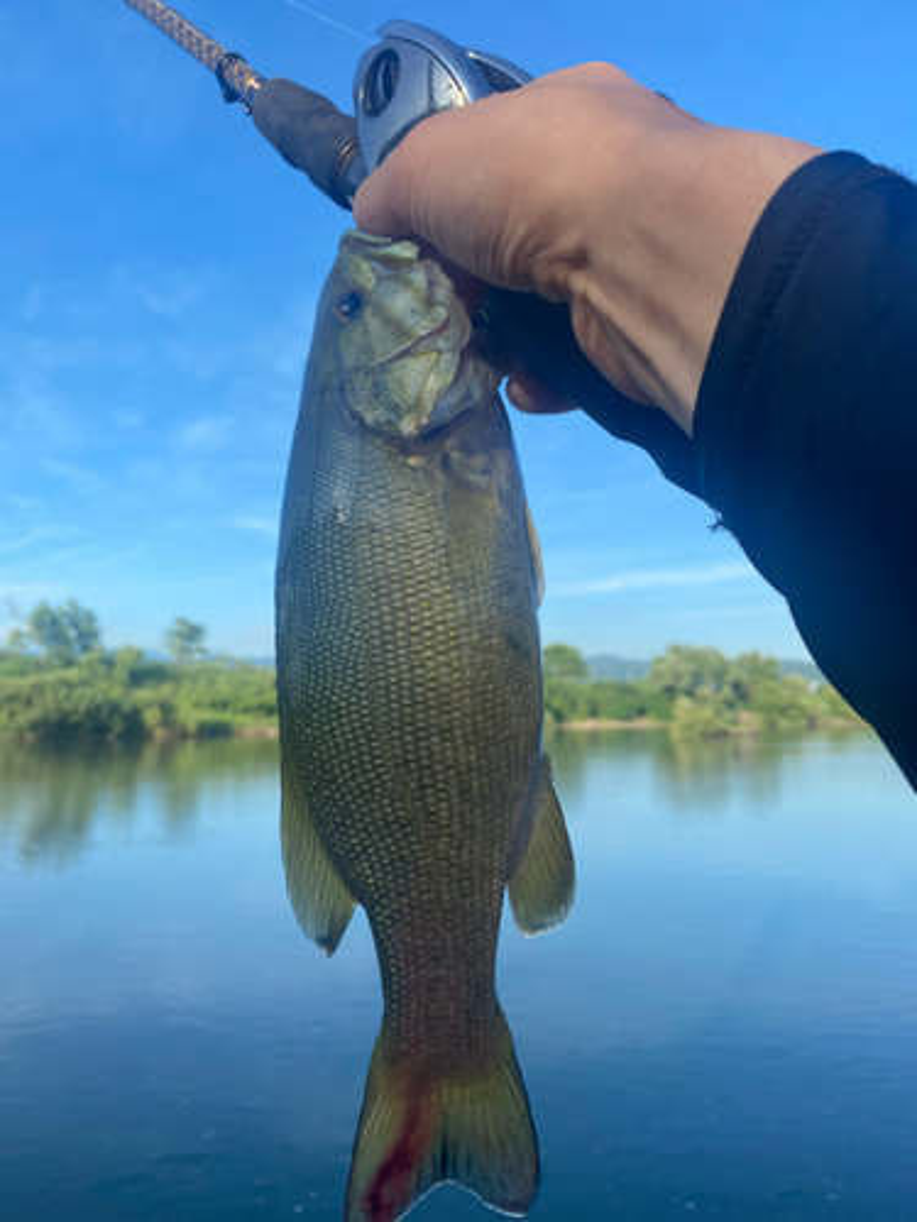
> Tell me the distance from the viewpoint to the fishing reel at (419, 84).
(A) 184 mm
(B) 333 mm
(B) 333 mm
